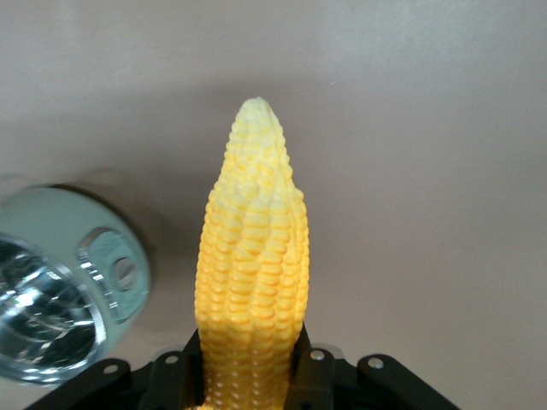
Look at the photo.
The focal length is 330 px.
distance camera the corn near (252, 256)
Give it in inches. I'd estimate 4.1 in.
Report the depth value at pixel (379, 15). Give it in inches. Around 13.1 in.
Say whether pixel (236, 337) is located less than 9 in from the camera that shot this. Yes.
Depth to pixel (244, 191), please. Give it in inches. The camera is 4.2 in from pixel (244, 191).
